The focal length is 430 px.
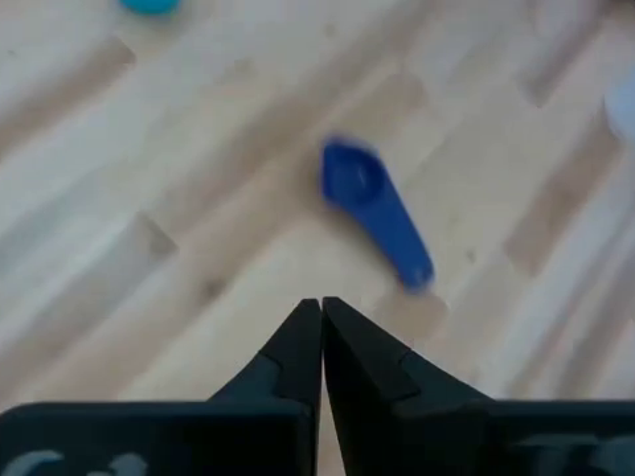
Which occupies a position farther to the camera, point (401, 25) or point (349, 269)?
point (401, 25)

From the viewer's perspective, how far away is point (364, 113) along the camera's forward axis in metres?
0.384

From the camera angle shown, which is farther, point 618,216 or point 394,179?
point 618,216

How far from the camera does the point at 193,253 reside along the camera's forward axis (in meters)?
0.297

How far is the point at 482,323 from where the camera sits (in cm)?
35.6

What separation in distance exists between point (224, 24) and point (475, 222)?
277 millimetres

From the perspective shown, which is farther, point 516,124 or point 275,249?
point 516,124

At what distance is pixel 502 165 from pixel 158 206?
12.28 inches

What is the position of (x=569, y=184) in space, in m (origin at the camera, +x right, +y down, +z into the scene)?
(0.242, -0.052, 0.435)

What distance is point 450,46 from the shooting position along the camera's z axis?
1.457ft

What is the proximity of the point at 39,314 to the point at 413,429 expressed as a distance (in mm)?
276

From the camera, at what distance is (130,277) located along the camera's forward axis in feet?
0.912

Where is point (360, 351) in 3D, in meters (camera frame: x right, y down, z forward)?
(0.007, 0.020, 0.076)

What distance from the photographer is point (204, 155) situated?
0.322m

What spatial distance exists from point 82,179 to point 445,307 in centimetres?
28.9

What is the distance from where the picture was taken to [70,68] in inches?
12.10

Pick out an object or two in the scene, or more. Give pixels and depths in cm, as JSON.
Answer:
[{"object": "dark blue cup", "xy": [373, 226], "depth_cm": 32.8}]

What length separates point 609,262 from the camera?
417 millimetres
